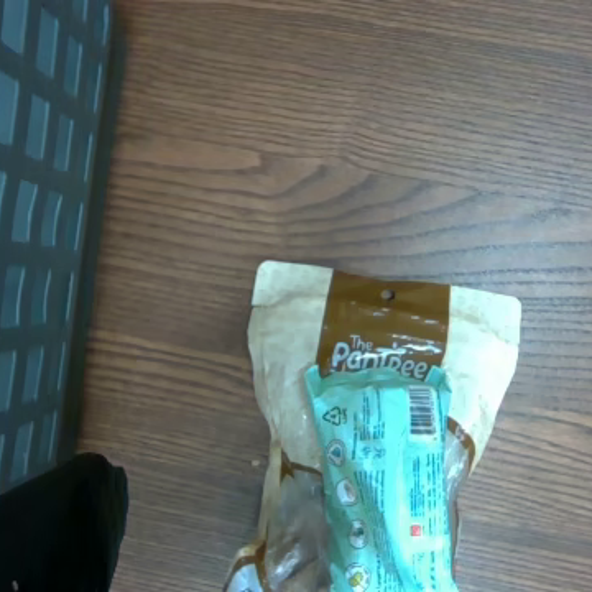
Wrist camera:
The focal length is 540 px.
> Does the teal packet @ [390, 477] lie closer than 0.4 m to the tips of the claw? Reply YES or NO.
YES.
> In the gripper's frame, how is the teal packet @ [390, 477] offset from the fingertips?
0.008 m to the right, 0.125 m down and 0.127 m forward.
